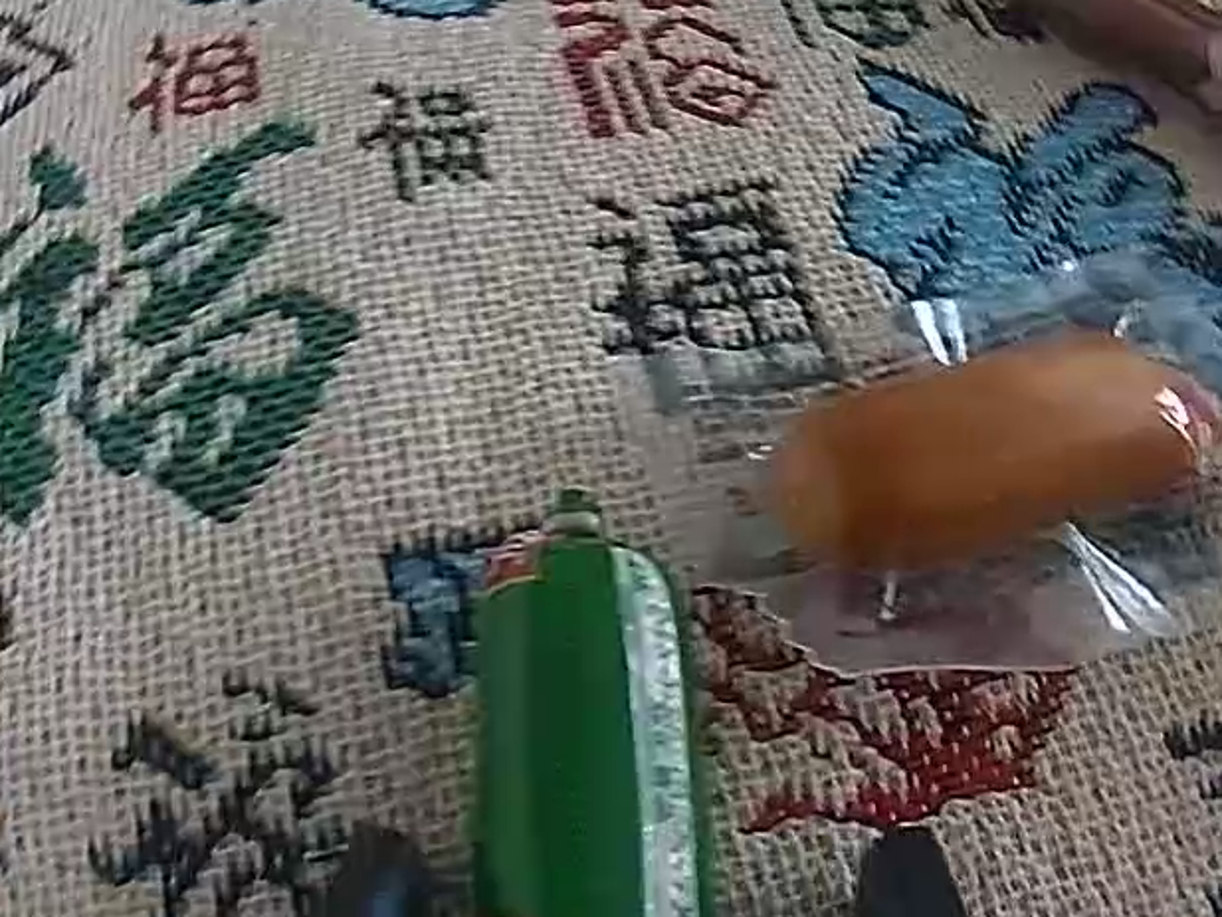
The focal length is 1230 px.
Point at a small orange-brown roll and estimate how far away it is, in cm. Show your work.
Location: (965, 462)
Endpoints: (969, 361), (1019, 542)
Apparent size = sqrt((1019 - 969)^2 + (542 - 361)^2) = 188 px
Actual size ≈ 2.3 cm
Depth = focal length * actual size / apparent size = 1230 * 2.3 / 188 = 15.0 cm
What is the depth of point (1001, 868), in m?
0.13
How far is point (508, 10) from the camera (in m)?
0.20
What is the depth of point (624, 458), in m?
0.15
